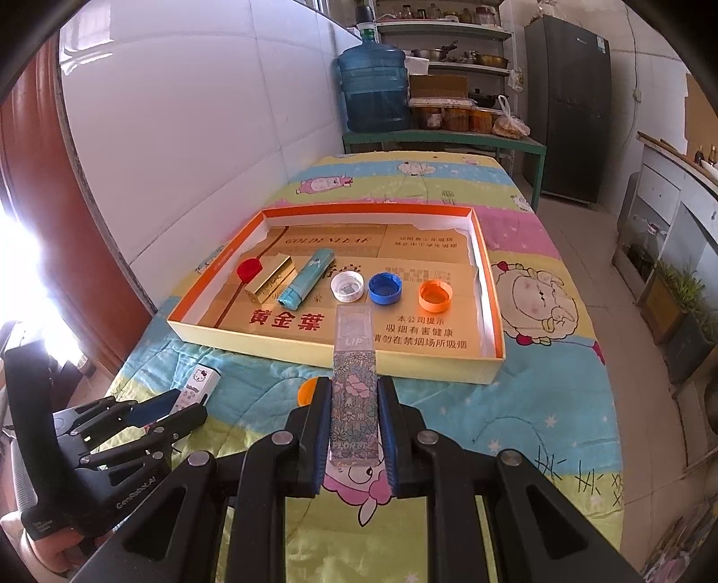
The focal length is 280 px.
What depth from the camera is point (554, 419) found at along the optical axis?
153 mm

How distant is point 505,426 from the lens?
6.28 inches

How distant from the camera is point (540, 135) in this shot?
131.9cm

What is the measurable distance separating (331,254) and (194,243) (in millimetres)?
229

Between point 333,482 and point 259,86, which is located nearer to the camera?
point 333,482

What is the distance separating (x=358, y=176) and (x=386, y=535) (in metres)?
0.579

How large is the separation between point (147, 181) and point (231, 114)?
225 millimetres

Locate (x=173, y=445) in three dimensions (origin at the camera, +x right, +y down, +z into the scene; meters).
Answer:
(-0.152, 0.110, 0.172)

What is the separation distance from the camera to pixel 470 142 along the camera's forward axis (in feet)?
2.692

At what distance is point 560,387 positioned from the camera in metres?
0.168

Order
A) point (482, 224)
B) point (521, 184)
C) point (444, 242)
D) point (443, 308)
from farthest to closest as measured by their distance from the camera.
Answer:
point (521, 184) → point (482, 224) → point (444, 242) → point (443, 308)

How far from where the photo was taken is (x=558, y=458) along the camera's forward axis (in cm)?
13.2

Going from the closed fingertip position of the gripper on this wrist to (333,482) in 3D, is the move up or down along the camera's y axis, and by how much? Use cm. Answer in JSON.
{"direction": "down", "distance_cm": 7.1}

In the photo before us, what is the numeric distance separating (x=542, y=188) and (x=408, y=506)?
2208 mm

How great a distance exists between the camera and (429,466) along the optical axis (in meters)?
0.070

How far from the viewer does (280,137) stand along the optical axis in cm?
52.9

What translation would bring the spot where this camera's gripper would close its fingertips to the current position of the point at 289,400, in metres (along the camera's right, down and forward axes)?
(-0.051, 0.029, 0.068)

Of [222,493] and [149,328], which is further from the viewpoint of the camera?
[149,328]

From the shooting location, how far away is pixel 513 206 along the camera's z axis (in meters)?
0.381

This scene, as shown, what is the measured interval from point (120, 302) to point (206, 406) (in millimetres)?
189

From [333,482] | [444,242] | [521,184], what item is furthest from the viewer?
[521,184]

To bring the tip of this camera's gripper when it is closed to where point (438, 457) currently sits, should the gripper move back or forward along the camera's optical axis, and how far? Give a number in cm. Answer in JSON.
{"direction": "back", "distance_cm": 6.0}

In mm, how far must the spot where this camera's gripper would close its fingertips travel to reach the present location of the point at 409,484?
67

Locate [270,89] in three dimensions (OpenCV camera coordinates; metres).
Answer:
(-0.193, -0.506, 0.445)

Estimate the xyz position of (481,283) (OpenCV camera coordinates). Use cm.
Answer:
(12.1, -2.9, 24.6)

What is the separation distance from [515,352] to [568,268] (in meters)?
1.228

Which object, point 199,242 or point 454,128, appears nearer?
point 199,242
